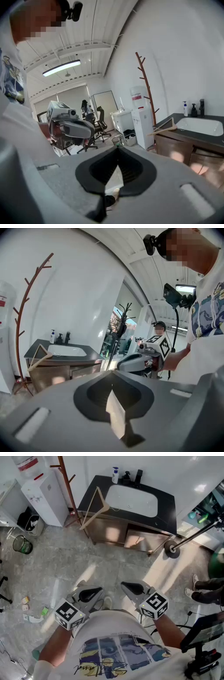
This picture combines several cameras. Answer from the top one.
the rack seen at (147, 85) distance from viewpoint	0.77m
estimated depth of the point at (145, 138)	1.17m
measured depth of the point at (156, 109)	1.01m
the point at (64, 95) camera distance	3.08m
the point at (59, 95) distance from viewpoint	3.03m
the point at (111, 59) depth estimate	2.08m
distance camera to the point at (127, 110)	2.00m
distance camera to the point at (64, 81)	2.81m
